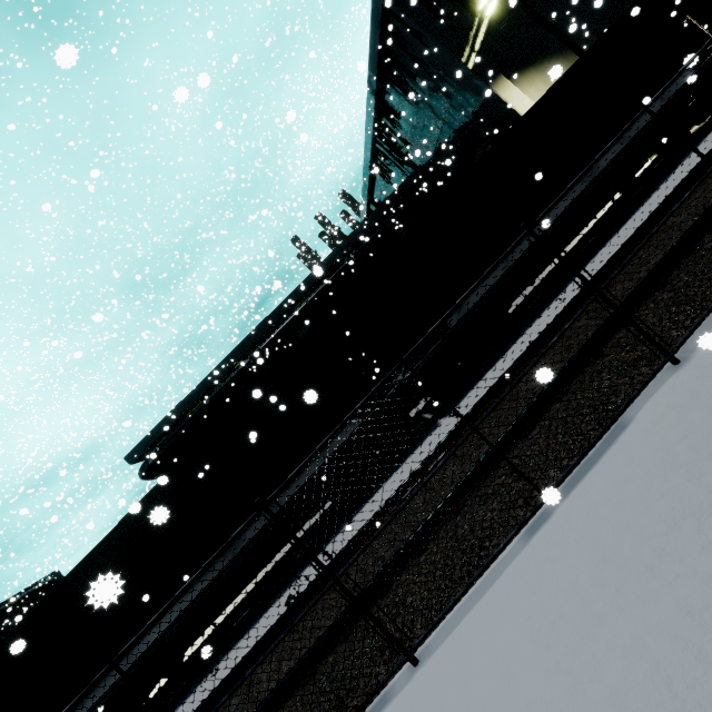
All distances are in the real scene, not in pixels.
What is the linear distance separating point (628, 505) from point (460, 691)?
2037mm

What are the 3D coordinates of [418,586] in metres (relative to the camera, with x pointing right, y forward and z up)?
(0.75, 4.27, -2.77)

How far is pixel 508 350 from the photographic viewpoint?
897 cm

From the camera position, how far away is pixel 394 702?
3348 millimetres

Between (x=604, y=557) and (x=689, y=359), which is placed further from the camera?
(x=689, y=359)

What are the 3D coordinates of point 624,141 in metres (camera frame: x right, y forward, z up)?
(7.34, 9.73, 5.85)

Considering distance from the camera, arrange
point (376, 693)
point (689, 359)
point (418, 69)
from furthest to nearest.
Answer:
1. point (418, 69)
2. point (689, 359)
3. point (376, 693)

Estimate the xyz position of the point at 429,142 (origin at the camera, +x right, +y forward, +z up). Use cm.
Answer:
(526, 2531, 1515)

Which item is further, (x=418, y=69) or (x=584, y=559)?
(x=418, y=69)

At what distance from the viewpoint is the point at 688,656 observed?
192 cm

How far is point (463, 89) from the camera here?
789 inches

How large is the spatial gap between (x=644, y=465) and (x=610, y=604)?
1250 millimetres

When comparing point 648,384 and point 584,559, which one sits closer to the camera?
point 584,559

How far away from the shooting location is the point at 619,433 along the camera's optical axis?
3.72 m

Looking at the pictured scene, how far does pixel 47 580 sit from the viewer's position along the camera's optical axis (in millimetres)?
46906

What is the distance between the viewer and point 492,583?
3520 mm

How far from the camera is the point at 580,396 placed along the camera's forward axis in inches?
182

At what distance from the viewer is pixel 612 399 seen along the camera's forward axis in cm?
415

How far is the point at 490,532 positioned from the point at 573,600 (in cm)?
137

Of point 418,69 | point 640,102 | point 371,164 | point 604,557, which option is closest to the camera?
point 604,557

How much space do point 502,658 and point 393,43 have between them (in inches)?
1098

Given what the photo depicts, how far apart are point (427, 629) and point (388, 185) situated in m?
35.9

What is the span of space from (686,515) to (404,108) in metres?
28.6
